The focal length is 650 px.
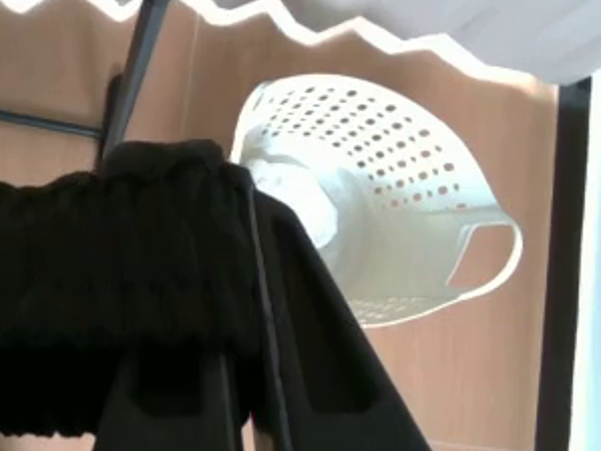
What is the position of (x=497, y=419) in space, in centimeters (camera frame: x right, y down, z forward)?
(39.2, 39.9, 142.9)

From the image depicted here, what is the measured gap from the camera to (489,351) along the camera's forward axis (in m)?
1.444

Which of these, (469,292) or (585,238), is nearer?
(469,292)

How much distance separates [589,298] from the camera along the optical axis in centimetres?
140.7

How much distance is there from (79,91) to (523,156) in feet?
3.111

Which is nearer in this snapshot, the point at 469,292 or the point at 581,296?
the point at 469,292

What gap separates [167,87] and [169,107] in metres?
0.041

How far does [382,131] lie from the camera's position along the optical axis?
46.68 inches

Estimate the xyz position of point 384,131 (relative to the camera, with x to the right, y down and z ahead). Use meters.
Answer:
(0.137, -0.159, 1.182)

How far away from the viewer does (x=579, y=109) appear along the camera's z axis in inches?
59.41

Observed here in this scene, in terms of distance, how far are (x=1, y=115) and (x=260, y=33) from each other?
0.547 meters

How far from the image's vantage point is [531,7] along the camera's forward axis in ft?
4.130

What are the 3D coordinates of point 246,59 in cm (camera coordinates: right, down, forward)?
(-11.5, -33.5, 134.7)

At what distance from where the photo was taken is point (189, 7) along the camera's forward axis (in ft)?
4.327

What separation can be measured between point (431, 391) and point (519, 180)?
1.615 feet

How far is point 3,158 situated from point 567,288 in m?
1.155

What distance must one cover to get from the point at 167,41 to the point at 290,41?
256 mm

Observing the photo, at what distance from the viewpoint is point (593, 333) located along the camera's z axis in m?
1.389

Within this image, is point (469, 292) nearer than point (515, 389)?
Yes

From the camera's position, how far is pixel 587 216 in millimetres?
1447

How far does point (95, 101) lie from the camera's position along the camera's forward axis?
48.37 inches
